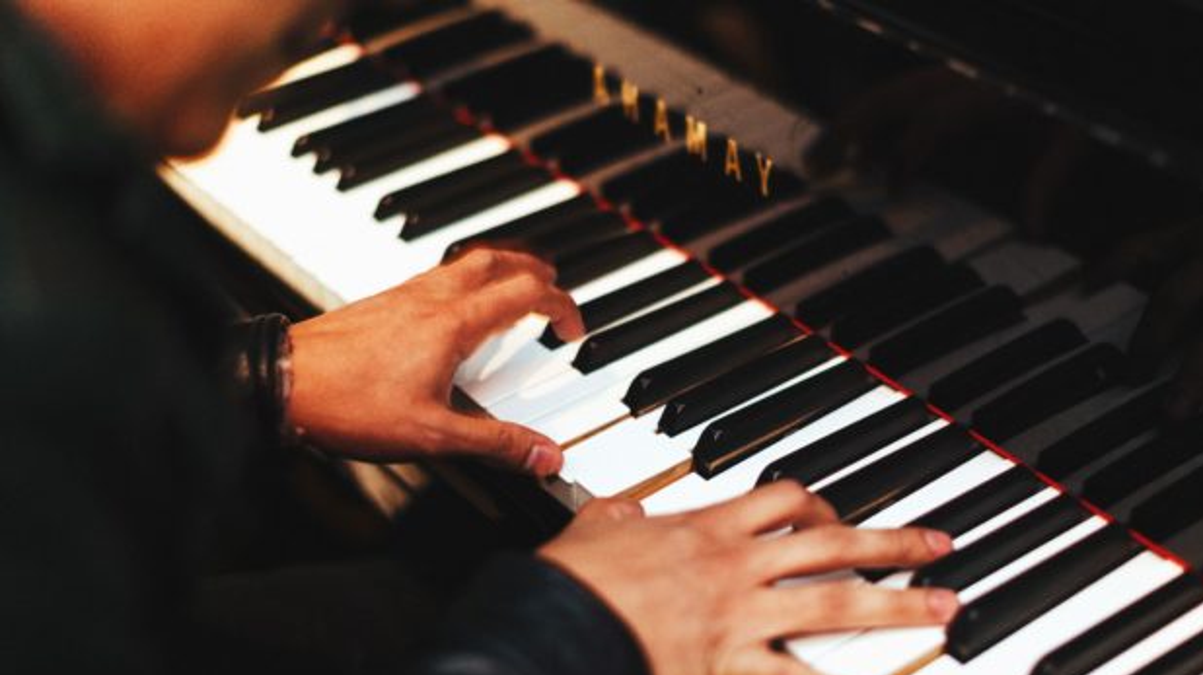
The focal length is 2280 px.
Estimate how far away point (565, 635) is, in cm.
84.8
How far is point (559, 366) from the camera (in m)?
1.069
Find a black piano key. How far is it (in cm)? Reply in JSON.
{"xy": [1036, 592], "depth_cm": 92.7}
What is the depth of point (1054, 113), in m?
0.942
